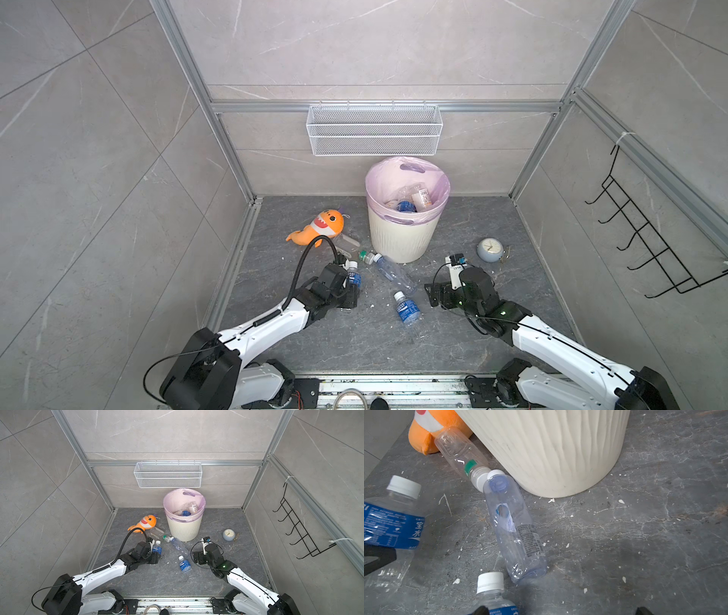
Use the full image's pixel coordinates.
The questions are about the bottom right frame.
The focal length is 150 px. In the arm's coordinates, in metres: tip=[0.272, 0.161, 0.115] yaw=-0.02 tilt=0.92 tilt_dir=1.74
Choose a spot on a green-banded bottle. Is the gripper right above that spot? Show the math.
Green-banded bottle: pixel (459, 451)
Where the gripper would land: (580, 606)
Error right in the image ~ -0.205 m
Error up in the image ~ 0.244 m
Image right, in the arm's axes = (cos(yaw), sin(yaw)) = (cos(-0.02), sin(-0.02)) = (1.000, -0.020)
Image up, in the arm's axes = (-sin(yaw), cos(yaw)) = (0.020, 1.000)
Move = error right * image right + error up * image up = -0.205 * (1.000, -0.020) + 0.244 * (0.020, 1.000) = (-0.200, 0.248) m
Target = tip + move = (0.272, 0.161) + (-0.200, 0.248) = (0.072, 0.409) m
Distance to move = sqrt((-0.200)**2 + 0.248**2) = 0.319 m
Lined up (within 0.02 m)? 0.319 >= 0.02, so no
